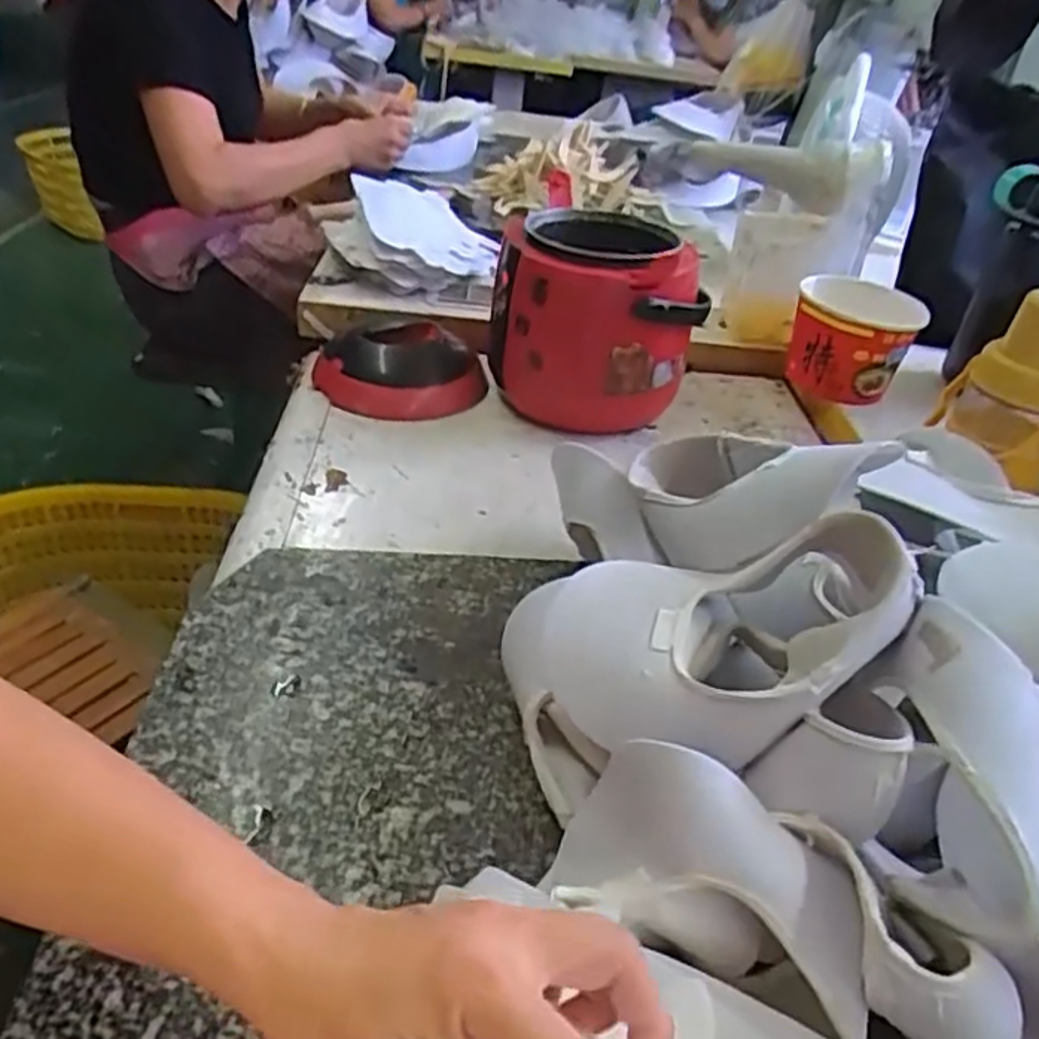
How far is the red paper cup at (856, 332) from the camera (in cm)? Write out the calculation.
Opposite edges: (797, 297), (928, 323)
Real size ≈ 13.5 cm
Size in the image = √((928 − 797)² + (323 − 297)²) = 134 px
Focal length ≈ 840 px
Depth = focal length × real size / size in the image = 840 × 13.5 / 134 = 84.6 cm
